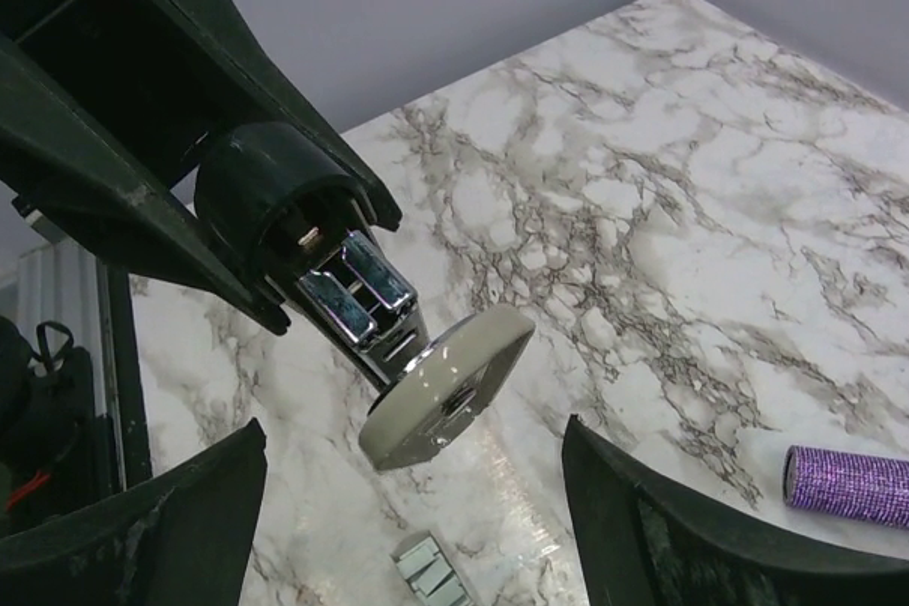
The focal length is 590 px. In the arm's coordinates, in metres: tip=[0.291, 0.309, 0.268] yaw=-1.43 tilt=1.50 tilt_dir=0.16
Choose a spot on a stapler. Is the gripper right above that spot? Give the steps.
Stapler: pixel (445, 385)
Where the gripper would land: (412, 442)
Offset right in the picture ≈ 0.017 m
Offset up in the picture ≈ -0.019 m, ignoring height (the point only appears above the landing spot because of the viewpoint)
Picture right, in the arm's axes = (cos(yaw), sin(yaw)) = (cos(-1.43), sin(-1.43)) = (0.140, -0.990)
Picture up, in the arm's axes = (-sin(yaw), cos(yaw)) = (0.990, 0.140)
Move = offset right × picture right + offset up × picture up = 0.017 × (0.140, -0.990) + (-0.019) × (0.990, 0.140) = (-0.016, -0.019) m
Target = tip + move = (0.291, 0.309) + (-0.016, -0.019) = (0.275, 0.290) m
Length of the move = √((-0.016)² + (-0.019)²) = 0.025 m
Lined up (within 0.02 m)? 0.025 ≥ 0.02, so no
